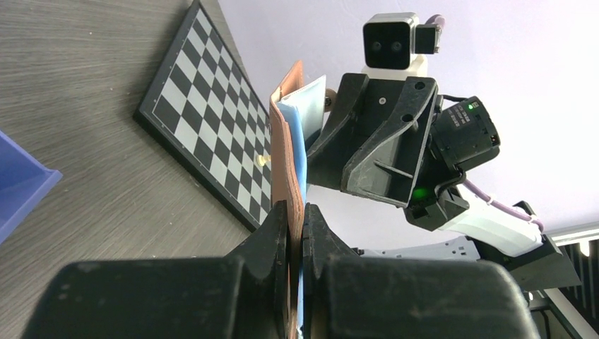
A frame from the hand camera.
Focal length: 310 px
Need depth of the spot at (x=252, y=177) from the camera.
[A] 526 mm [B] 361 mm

A

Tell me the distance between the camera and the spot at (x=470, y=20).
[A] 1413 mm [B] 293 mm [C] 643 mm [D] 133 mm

C

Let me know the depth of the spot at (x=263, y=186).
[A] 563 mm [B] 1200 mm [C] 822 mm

A

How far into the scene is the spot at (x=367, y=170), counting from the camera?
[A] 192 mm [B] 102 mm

A

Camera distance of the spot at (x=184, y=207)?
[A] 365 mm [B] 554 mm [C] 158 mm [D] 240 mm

A

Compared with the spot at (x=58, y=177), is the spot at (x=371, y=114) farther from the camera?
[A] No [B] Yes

B

